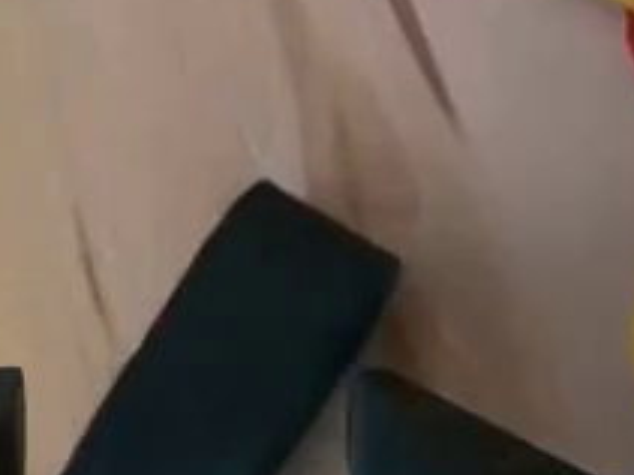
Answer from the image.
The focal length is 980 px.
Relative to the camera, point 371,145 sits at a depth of 0.120 m.
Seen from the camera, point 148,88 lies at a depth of 0.133 m.
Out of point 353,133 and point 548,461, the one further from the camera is point 353,133.
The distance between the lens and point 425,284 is 0.118 m.
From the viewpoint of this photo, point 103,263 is 0.136 m away.
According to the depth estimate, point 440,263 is 0.117 m from the camera.
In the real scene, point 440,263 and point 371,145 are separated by 0.016 m, point to point.
